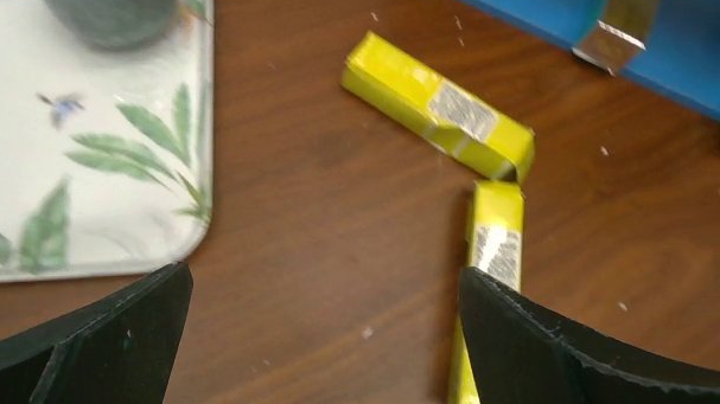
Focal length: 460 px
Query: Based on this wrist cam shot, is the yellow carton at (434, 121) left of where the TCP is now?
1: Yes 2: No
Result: 2: No
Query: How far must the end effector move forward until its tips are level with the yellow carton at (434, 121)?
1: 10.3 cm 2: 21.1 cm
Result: 2: 21.1 cm
